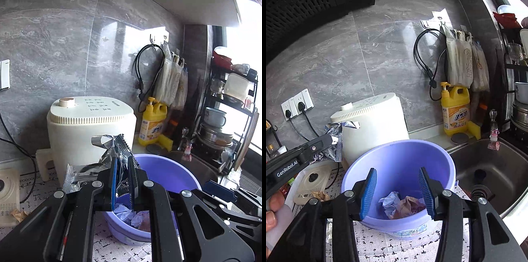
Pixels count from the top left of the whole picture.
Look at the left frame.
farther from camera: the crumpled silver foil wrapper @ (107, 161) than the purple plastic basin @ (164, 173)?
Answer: no
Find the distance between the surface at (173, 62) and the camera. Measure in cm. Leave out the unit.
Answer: 52.2
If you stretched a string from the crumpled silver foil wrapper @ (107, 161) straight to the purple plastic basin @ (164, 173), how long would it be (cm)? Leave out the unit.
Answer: 18.8
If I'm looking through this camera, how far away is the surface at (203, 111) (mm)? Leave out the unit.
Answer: 650
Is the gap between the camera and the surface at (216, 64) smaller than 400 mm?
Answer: no
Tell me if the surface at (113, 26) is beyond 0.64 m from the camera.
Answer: no
